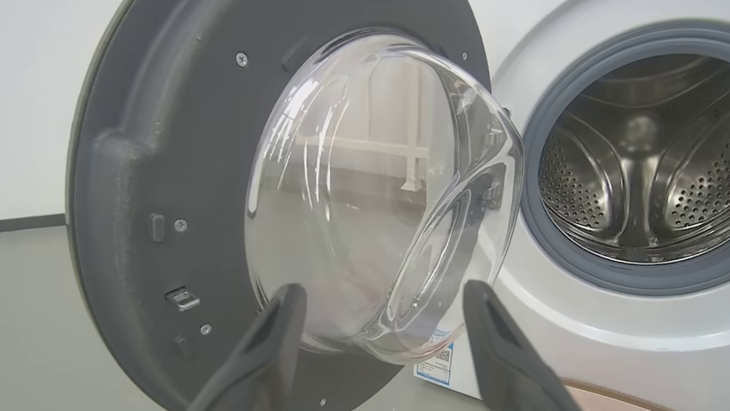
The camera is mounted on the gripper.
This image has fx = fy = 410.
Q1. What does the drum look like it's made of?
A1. Shiny perforated metal, likely stainless steel

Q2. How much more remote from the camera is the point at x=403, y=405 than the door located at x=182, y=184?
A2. ~497 millimetres

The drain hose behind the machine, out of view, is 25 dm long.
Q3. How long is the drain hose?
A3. 25 dm

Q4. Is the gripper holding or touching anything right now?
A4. The gripper doesn't appear to be holding anything; its jaws are open.

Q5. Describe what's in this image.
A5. An open front-load washing machine with its round grey-rimmed door swung out, its empty metal drum visible, and two dark gripper fingers in the foreground.

